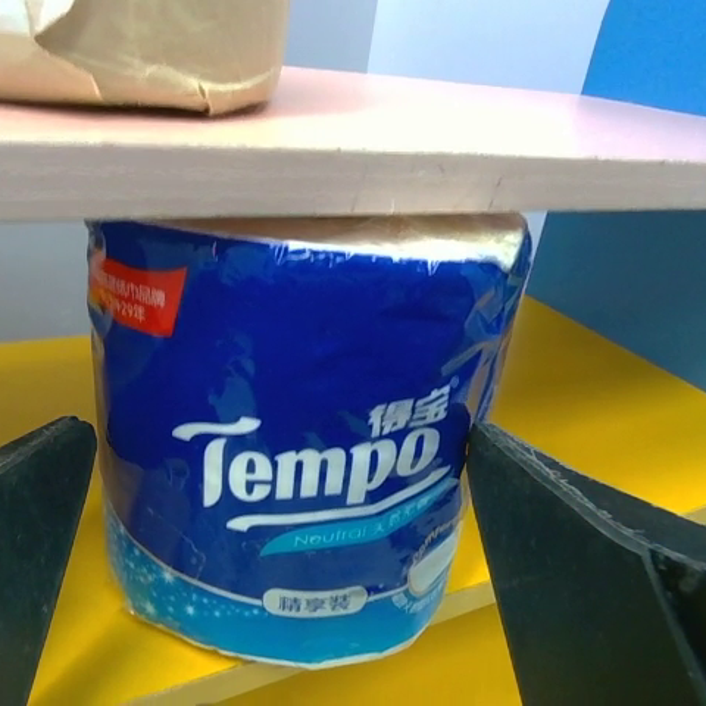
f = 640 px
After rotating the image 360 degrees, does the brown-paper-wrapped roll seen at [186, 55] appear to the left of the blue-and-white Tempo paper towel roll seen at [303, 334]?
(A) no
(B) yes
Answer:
B
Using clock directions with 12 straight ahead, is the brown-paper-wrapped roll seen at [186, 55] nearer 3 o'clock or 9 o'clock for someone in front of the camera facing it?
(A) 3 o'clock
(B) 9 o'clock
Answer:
A
